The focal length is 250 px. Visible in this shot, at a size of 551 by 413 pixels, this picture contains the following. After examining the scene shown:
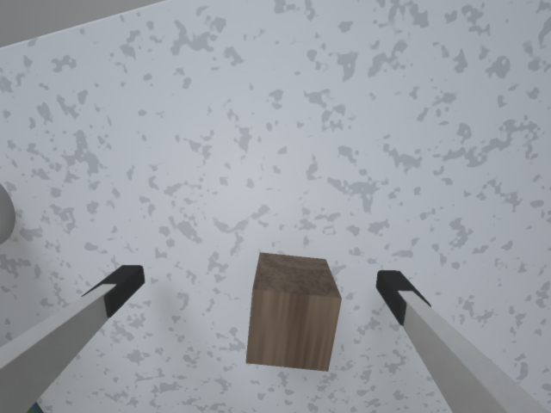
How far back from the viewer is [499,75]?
0.110 meters

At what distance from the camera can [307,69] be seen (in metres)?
0.111

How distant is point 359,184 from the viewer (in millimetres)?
122

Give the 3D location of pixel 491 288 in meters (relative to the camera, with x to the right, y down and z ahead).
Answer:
(0.117, 0.044, 0.134)

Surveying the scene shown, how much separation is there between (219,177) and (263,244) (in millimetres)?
41

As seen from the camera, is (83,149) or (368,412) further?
(368,412)

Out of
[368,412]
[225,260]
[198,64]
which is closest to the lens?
[198,64]

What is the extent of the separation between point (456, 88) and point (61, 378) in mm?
271

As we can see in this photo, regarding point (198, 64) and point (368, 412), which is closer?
point (198, 64)

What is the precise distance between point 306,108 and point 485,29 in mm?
82

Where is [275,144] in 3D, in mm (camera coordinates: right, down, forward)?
(0, -29, 119)

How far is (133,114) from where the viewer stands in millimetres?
117

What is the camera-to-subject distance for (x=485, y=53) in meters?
0.108

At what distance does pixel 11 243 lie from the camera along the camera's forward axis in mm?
133

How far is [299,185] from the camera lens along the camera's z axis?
0.403 feet

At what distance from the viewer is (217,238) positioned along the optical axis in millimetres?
130

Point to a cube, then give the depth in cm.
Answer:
[293, 312], 9.9 cm

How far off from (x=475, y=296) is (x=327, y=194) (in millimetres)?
100
